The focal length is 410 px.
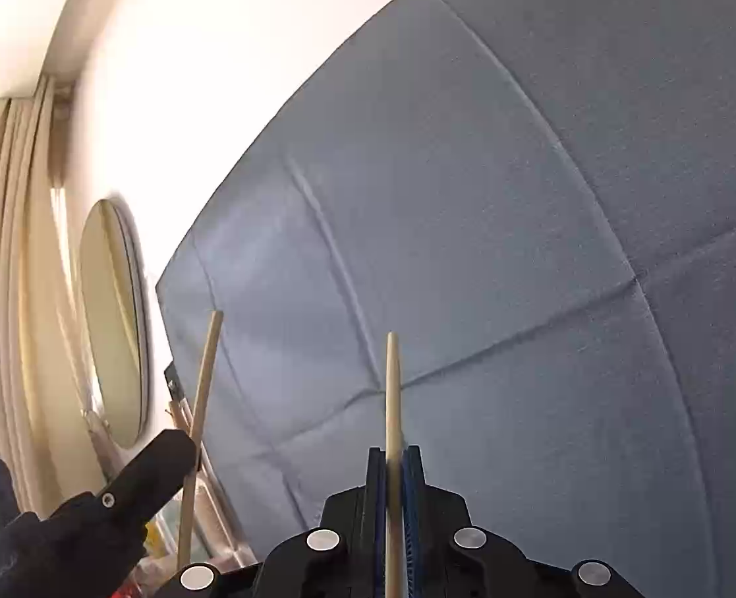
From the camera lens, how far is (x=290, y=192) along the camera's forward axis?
37.9 centimetres

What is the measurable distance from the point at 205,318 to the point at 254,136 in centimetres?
23.9

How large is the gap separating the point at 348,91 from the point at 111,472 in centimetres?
115.5

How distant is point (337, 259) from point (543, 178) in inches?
7.17

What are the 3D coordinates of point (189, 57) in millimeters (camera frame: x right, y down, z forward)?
(-288, -404, 528)

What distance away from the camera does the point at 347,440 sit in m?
0.35

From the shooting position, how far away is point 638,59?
181 millimetres

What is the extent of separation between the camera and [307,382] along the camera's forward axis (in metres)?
0.38

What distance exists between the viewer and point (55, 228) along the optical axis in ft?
3.85

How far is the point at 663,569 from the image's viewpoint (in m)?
0.17

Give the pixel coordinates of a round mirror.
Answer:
(113, 324)

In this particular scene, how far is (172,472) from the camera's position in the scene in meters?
0.13

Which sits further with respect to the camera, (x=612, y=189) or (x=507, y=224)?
(x=507, y=224)

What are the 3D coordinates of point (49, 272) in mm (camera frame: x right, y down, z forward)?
(-1092, -139, 1077)

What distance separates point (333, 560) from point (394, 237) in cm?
26.0

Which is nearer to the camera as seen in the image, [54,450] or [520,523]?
[520,523]

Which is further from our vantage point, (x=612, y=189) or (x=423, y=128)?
(x=423, y=128)

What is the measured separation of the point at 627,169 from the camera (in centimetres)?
19.7
